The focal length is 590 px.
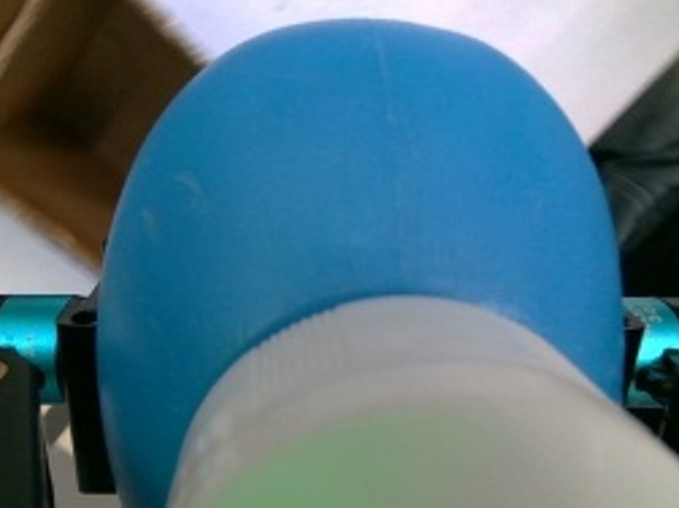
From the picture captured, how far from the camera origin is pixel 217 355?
0.080m

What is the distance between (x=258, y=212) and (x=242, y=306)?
14mm

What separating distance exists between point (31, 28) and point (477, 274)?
206 millimetres

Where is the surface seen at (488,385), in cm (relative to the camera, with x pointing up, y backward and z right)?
(-1.4, -6.3, 1.5)

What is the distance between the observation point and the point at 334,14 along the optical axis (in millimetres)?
381

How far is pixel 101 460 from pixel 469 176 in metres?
0.076

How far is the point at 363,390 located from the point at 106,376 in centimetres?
4.7

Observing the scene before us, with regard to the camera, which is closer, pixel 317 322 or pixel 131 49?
pixel 317 322

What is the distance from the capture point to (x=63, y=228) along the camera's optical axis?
238mm

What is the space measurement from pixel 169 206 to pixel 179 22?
0.320m

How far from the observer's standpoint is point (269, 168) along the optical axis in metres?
0.084

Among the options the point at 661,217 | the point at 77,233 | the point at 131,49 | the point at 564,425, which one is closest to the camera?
the point at 564,425

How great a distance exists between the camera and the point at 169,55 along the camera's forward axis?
35.9 cm

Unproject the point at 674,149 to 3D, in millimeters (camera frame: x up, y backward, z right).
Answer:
(97, -582, 308)

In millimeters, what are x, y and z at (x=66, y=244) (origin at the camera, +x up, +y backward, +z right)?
(4, -230, -112)

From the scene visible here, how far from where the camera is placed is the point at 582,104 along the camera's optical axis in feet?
1.410

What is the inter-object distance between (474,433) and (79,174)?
0.305 m

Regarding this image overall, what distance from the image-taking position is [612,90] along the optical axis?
43.0 cm

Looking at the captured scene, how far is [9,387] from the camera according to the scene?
0.078 m

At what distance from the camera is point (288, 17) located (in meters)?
0.375

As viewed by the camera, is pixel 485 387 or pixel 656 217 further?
pixel 656 217

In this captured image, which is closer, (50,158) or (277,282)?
(277,282)

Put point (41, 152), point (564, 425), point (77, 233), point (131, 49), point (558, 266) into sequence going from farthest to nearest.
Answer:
point (131, 49)
point (41, 152)
point (77, 233)
point (558, 266)
point (564, 425)
